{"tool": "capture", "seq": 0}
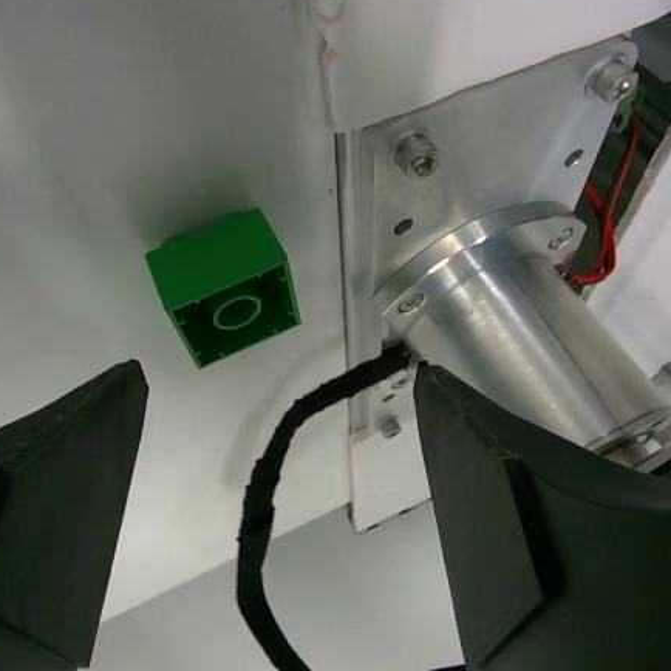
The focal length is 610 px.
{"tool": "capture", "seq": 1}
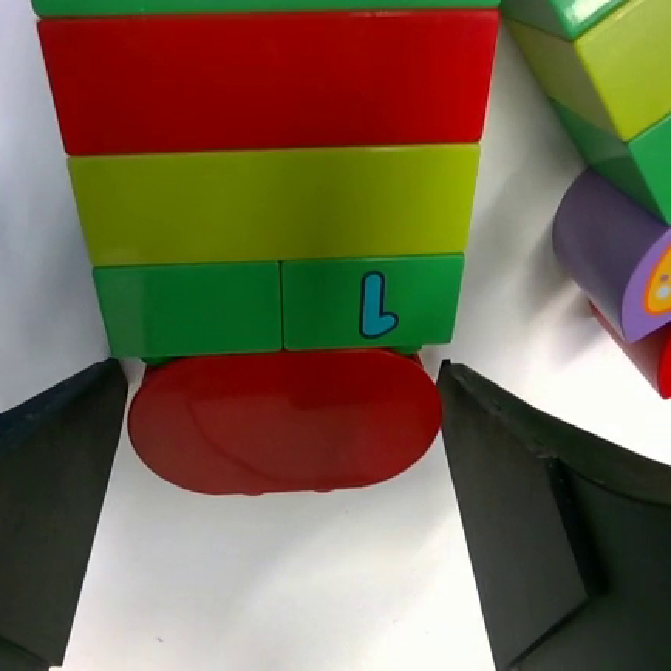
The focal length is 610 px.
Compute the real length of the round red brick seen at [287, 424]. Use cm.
around 6.3cm
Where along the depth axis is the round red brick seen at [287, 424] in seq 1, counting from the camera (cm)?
around 12.1cm
